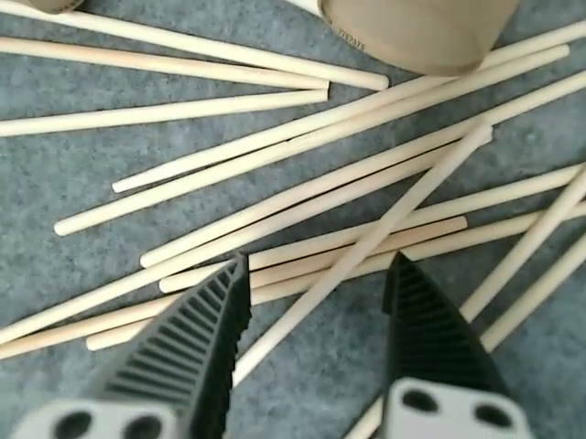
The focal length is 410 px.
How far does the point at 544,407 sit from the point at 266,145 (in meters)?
0.123

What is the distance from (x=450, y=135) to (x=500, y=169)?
20 mm

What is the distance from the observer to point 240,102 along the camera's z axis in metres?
0.139

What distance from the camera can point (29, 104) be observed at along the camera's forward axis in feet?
0.485

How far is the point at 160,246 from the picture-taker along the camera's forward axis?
0.469 ft

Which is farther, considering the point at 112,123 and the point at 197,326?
the point at 112,123

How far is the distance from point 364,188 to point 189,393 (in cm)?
8.3

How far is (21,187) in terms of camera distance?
14.8 cm

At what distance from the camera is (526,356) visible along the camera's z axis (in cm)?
13.2

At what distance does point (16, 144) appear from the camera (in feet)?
0.487

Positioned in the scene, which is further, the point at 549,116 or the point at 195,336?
the point at 549,116

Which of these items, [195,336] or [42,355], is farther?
[42,355]

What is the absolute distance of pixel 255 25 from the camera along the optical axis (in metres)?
0.142

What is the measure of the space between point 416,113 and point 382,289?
0.194ft

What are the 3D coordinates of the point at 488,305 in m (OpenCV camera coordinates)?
(0.063, 0.027, 0.134)

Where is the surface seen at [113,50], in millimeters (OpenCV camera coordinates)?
(-61, -59, 143)

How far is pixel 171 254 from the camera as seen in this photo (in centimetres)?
13.9

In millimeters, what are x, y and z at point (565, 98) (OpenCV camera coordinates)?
(88, -40, 133)

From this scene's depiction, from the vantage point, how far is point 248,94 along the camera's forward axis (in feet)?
0.466

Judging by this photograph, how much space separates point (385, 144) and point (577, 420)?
108 mm

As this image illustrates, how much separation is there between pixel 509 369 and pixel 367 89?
0.334 ft
